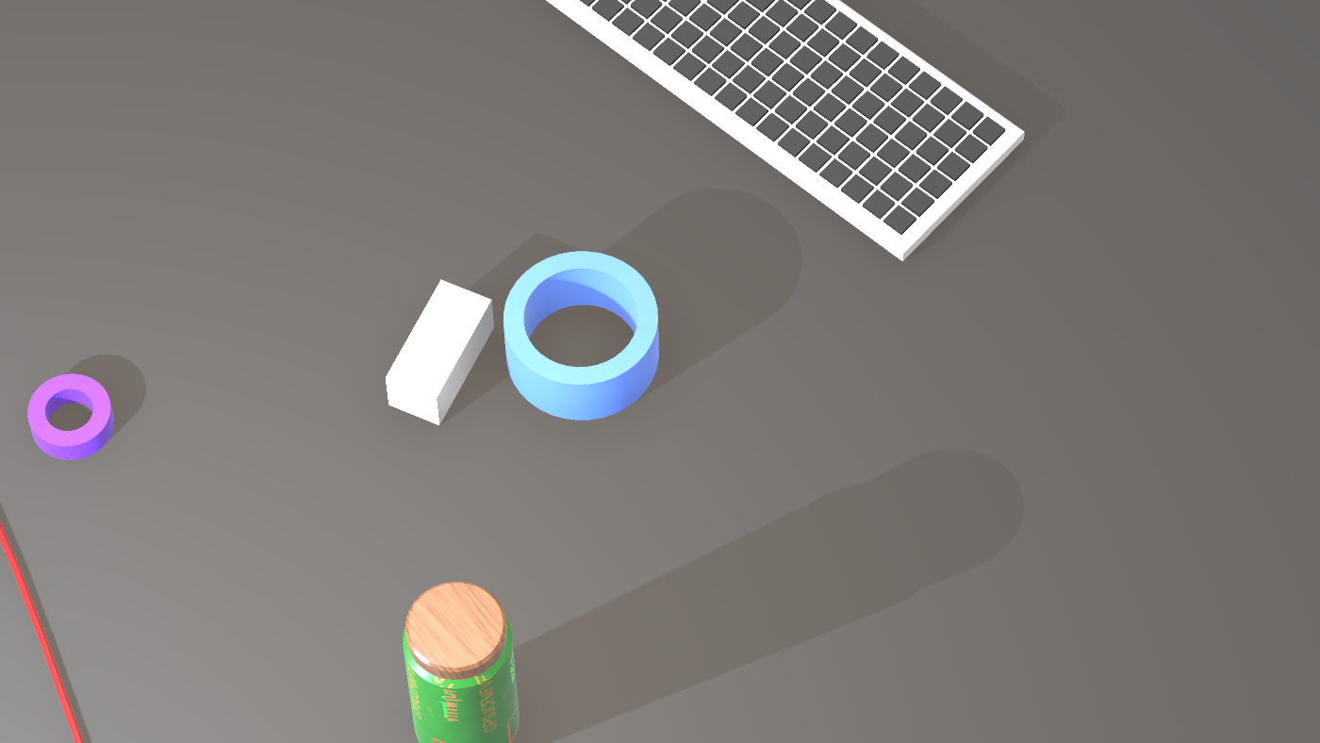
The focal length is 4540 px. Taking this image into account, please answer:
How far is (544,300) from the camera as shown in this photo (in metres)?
3.04

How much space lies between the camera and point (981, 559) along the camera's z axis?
2.97m

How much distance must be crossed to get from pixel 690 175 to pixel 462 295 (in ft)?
0.64

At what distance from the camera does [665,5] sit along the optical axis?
3172mm

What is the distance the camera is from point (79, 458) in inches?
118.66

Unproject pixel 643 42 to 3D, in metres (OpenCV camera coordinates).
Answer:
(-0.011, -0.228, 3.153)

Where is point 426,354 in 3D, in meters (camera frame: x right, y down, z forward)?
(-0.155, -0.012, 3.006)

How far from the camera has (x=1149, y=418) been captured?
3.02 metres

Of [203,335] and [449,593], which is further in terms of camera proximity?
[203,335]

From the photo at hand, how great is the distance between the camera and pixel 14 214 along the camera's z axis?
311.0 cm

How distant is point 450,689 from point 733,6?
2.019 ft

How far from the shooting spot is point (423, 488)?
300.0 centimetres

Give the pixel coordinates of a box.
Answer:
[439, 352]

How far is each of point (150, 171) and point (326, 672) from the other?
407 millimetres

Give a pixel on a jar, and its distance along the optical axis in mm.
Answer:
(460,667), 2776 mm

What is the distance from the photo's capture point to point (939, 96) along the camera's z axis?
10.262 ft

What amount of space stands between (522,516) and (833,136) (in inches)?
13.92

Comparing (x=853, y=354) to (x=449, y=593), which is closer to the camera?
(x=449, y=593)
